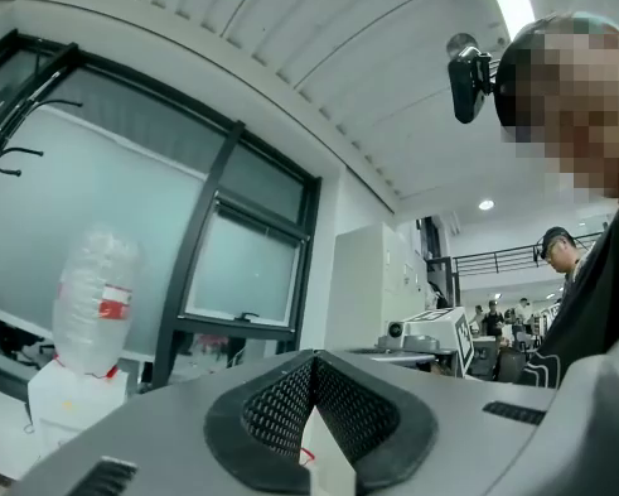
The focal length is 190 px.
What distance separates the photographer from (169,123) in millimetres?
1092

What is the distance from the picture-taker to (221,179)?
4.472 feet

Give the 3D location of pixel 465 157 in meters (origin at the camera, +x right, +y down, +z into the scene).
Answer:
(1.702, -1.012, 1.624)

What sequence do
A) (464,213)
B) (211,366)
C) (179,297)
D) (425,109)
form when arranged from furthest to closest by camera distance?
(464,213) → (425,109) → (211,366) → (179,297)

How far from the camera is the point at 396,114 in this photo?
1426mm

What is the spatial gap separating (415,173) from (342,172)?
3.301 ft

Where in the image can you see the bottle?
(95, 301)

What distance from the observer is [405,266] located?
4.410ft

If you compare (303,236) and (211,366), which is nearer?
(211,366)

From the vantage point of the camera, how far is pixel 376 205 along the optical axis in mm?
2198

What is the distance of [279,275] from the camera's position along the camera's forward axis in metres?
1.52

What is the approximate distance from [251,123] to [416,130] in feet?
4.97

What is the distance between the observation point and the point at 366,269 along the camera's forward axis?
1190 millimetres

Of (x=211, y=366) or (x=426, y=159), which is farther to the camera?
(x=426, y=159)

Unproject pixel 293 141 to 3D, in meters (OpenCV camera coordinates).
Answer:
(-0.146, -0.939, 1.564)

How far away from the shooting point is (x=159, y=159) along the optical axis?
100.9 cm

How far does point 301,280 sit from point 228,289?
60.1 centimetres

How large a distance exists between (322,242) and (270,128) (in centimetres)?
106.9
